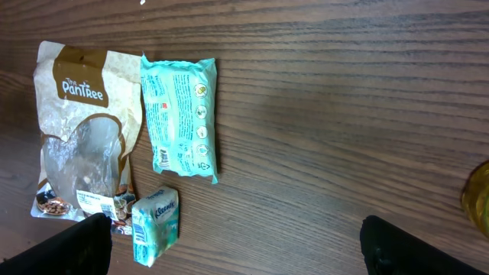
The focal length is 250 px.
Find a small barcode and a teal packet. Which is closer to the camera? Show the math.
Small barcode: at (108, 207), depth ≈ 29.4 cm
Teal packet: at (177, 81), depth ≈ 22.5 cm
Depths: 22.5 < 29.4
Closer: teal packet
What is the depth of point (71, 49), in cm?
28.1
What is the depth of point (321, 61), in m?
0.21
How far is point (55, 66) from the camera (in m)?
0.28
